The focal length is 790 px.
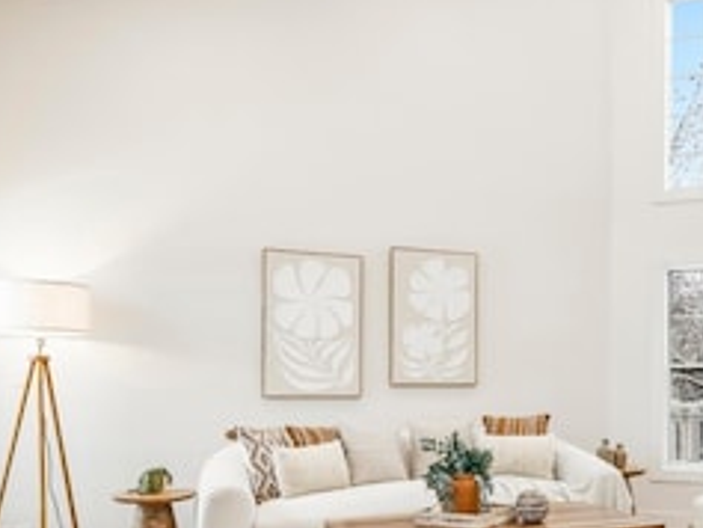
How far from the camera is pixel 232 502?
360 centimetres

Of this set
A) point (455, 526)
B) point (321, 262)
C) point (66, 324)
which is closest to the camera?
point (455, 526)

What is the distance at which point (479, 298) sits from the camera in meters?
5.38

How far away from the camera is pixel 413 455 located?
4875 millimetres

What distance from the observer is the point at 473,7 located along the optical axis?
5.71m

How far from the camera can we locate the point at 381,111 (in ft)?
18.0

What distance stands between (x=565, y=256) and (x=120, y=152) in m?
2.85

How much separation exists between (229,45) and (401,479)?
2.82 m

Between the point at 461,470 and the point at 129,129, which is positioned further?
the point at 129,129

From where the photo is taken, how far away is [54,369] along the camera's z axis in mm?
4847

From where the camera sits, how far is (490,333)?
5361 millimetres

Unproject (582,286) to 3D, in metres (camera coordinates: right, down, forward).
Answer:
(1.67, 0.16, 5.51)

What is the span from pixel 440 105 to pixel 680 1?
1.90 metres

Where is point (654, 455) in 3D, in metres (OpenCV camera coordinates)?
(2.12, 1.33, 5.14)

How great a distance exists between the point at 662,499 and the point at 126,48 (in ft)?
14.4

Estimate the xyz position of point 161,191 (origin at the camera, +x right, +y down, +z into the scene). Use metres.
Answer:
(-1.03, -0.37, 5.13)

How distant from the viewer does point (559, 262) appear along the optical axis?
551 cm

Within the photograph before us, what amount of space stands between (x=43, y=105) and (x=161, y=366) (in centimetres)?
155

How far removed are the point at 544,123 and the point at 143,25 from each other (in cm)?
255

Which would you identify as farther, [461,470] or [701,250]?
[701,250]

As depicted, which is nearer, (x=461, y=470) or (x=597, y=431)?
(x=461, y=470)

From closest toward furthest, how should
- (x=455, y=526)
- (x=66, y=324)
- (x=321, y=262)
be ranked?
(x=455, y=526)
(x=66, y=324)
(x=321, y=262)

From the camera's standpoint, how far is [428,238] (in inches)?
213
